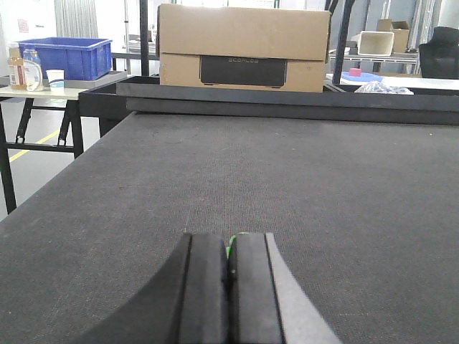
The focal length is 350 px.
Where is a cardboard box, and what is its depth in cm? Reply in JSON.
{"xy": [244, 46], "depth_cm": 98.7}
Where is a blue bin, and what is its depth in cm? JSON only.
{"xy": [68, 58], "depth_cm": 165.6}
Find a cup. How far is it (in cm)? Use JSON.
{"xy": [56, 80], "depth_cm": 156.5}
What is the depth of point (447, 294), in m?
0.34
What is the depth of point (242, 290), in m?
0.09
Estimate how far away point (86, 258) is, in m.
0.37
